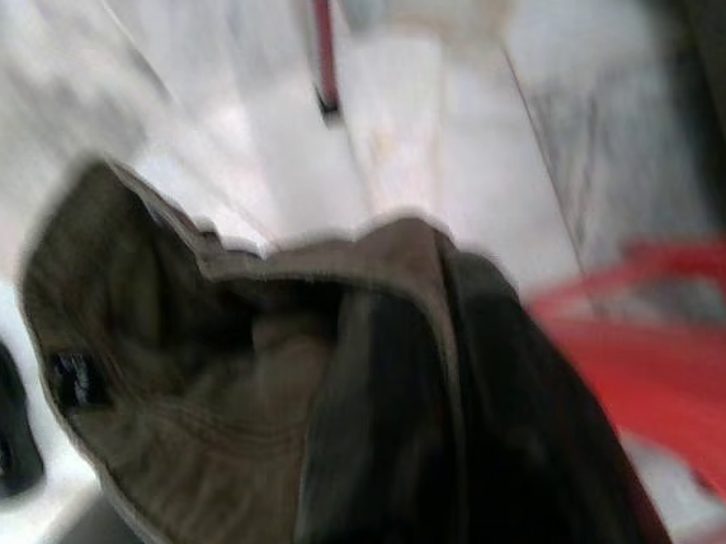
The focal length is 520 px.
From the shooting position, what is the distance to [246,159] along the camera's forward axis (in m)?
0.63

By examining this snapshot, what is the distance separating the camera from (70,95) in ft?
1.96

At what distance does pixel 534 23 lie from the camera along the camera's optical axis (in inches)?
27.60

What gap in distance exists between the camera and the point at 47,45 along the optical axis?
596 mm

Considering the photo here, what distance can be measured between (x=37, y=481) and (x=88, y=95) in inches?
17.91

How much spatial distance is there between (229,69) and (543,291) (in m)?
0.50

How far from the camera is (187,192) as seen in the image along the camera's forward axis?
2.022ft

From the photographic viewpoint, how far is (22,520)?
0.58 m

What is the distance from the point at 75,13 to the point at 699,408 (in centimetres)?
72.8

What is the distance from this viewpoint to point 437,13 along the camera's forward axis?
673 mm

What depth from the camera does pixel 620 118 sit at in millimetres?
720

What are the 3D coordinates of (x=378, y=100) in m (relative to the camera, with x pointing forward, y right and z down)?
(0.656, 0.020, -0.219)

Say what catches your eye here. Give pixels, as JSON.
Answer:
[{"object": "olive garment", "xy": [234, 400]}, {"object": "red hanger", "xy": [653, 336]}]

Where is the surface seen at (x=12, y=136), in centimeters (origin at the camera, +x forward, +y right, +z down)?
(58.9, -41.4, -16.0)

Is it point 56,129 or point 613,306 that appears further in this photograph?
point 613,306

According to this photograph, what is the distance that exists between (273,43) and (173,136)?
171 mm

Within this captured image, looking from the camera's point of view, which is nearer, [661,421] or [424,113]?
[661,421]

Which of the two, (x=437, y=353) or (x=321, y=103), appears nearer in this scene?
(x=437, y=353)
